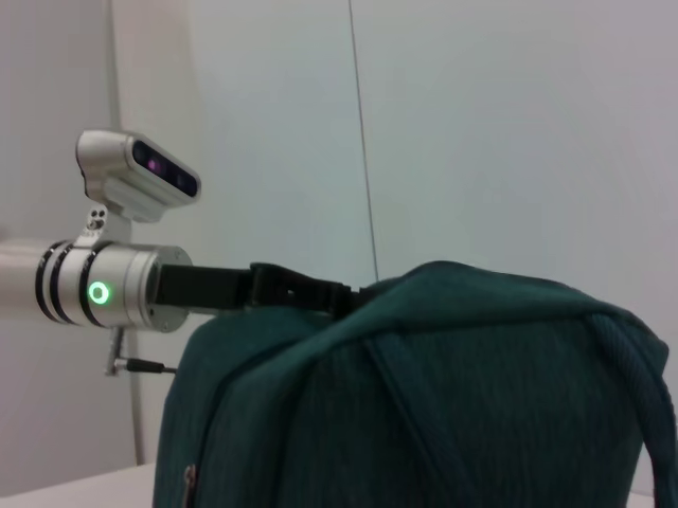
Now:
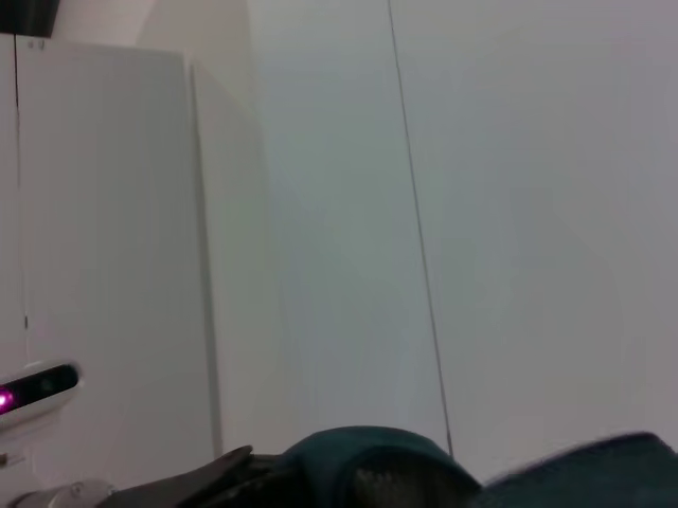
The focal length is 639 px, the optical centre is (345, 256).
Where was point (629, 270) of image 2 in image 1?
[568, 141]
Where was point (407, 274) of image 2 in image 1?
[346, 159]
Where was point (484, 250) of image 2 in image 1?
[427, 130]
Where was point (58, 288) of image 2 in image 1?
out of view
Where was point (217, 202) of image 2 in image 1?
[136, 94]
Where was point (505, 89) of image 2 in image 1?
out of view
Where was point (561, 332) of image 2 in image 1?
[499, 206]
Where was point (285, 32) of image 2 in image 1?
out of view
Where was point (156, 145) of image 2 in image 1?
[66, 28]
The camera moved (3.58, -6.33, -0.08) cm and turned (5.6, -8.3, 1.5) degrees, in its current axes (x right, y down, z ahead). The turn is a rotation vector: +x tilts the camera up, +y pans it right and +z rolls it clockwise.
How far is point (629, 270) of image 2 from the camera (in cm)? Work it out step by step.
Match in image 1: (568, 141)
Lens distortion: small
Without the rotation = (568, 141) rotated by (-5.6, 8.3, -1.5) degrees = (672, 192)
Parallax in y = 192 - 270 = -78 px
Pixels from centre = 192 - 256 = -64 px
Depth = (focal length * move down - pixels from centre * move ahead) / parallax = (639 * (-6.33) - (-64) * (-0.08)) / (-78) = (-4044.87 - 5.12) / (-78) = -4049.99 / (-78) = 51.9 cm
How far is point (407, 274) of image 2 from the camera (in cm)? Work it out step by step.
Match in image 1: (346, 159)
Lens distortion: small
Without the rotation = (346, 159) rotated by (-5.6, 8.3, -1.5) degrees = (437, 220)
Parallax in y = 220 - 274 = -54 px
Pixels from centre = 220 - 256 = -36 px
Depth = (focal length * move down - pixels from centre * move ahead) / parallax = (639 * (-6.33) - (-36) * (-0.08)) / (-54) = (-4044.87 - 2.88) / (-54) = -4047.75 / (-54) = 75.0 cm
